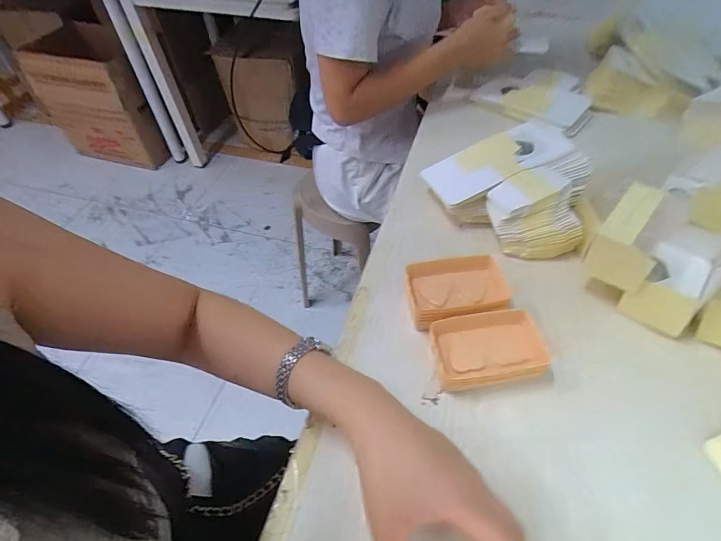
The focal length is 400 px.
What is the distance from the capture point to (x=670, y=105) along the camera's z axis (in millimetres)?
648

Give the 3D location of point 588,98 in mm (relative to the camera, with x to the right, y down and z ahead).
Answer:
(386, -292, 677)

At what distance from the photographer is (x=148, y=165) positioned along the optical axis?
72.82 inches

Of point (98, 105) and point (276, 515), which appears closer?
point (276, 515)

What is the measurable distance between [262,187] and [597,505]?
159.7cm

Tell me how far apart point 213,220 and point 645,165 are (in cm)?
150.3

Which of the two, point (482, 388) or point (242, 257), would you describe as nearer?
point (482, 388)

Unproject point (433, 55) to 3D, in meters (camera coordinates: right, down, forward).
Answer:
(0.114, -0.335, 0.625)

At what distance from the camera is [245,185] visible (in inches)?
67.94

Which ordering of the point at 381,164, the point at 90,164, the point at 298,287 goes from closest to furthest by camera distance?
the point at 381,164, the point at 298,287, the point at 90,164

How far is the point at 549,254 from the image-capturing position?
0.476 metres

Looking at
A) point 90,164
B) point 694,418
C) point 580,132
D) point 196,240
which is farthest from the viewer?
point 90,164

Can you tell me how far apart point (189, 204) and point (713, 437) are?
1.792 metres

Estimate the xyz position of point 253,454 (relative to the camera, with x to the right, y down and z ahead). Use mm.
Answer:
(-139, 240, 514)

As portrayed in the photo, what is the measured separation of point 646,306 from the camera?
404 mm

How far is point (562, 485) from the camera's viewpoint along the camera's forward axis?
0.325 m

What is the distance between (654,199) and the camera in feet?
1.298

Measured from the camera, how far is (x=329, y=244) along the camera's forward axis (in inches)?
59.67

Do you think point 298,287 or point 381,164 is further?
point 298,287

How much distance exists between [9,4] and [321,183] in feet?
6.650

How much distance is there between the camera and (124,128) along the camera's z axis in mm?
1753

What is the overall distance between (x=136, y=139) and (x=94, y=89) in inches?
9.24

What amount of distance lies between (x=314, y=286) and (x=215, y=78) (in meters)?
1.255
